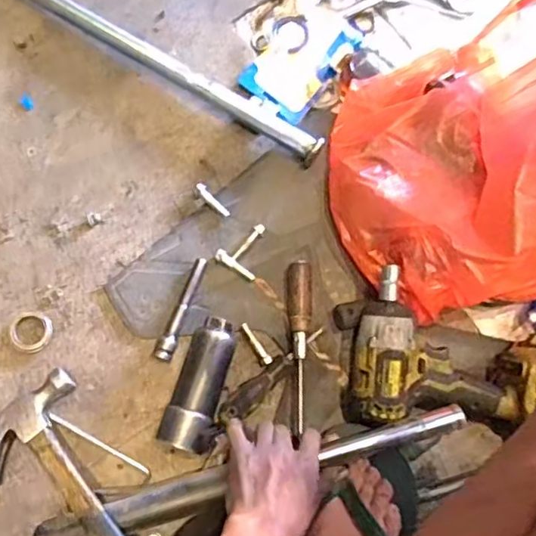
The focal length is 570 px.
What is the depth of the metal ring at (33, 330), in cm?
66.2
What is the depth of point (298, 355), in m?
0.635
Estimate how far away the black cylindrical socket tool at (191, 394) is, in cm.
62.7
